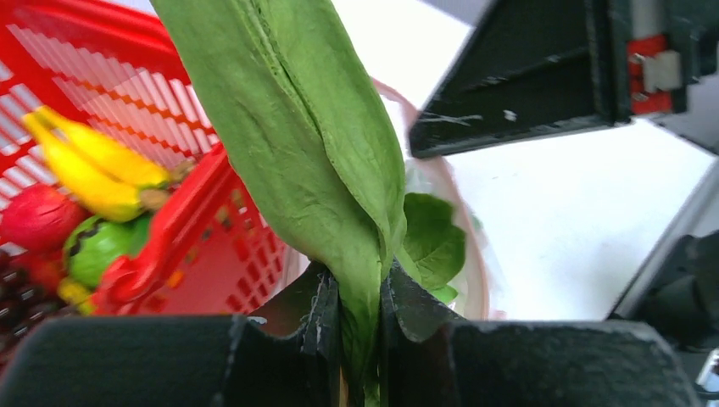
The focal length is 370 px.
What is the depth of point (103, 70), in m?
0.295
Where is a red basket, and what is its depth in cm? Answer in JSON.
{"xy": [91, 64], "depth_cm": 29.5}
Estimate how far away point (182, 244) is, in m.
0.176
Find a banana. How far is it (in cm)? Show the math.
Position in the image: (103, 152)
Endpoints: (93, 163), (108, 136)
Size in pixels = sqrt((108 - 93)**2 + (163 - 136)**2) = 31 px
True size ~ 3.3 cm
Depth = focal length * true size / size in pixels = 370 * 3.3 / 31 = 39.4 cm
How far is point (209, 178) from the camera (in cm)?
18.0
